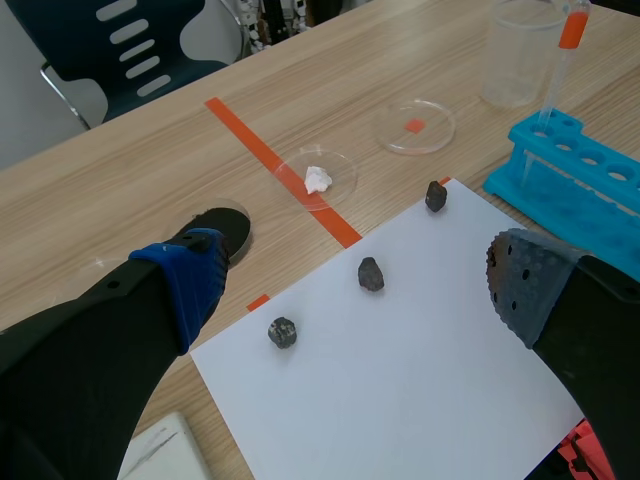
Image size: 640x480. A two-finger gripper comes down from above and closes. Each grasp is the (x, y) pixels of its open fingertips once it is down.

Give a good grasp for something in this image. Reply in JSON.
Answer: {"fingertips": [[267, 322], [302, 350]]}

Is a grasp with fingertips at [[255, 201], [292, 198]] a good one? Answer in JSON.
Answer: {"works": false, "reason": "misses"}

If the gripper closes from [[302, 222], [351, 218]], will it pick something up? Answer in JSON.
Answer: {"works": false, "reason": "misses"}

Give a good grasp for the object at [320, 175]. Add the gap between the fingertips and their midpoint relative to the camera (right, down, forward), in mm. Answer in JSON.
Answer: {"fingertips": [[297, 183], [341, 182]], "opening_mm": 47, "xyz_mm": [-4, -66, 408]}

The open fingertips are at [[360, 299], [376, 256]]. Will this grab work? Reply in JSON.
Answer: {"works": true}

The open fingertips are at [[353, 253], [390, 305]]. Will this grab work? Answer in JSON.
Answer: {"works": true}

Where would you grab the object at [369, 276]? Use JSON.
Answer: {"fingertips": [[347, 287], [390, 270]]}

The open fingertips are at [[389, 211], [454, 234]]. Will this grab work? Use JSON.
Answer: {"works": false, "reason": "misses"}

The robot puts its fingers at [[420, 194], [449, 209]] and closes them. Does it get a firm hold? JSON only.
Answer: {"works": true}

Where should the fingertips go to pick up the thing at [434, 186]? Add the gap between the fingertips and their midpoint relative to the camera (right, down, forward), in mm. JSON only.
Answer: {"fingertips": [[413, 199], [457, 205]], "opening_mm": 41, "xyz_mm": [106, -42, 373]}

